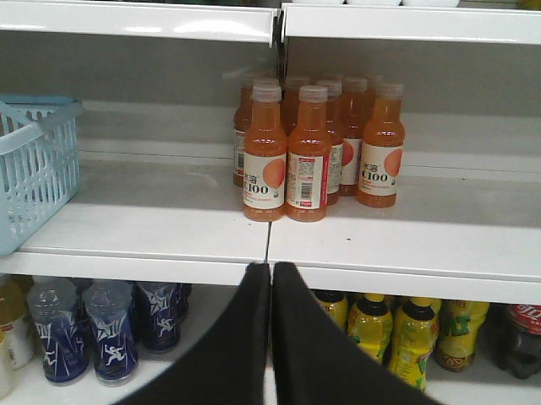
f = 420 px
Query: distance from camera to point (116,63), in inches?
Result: 31.0 in
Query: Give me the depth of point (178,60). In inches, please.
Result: 30.6 in
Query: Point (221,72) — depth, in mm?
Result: 781 mm
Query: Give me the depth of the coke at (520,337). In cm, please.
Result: 71.5 cm
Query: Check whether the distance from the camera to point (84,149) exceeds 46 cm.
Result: yes
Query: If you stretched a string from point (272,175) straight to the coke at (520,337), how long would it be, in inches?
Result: 20.1 in
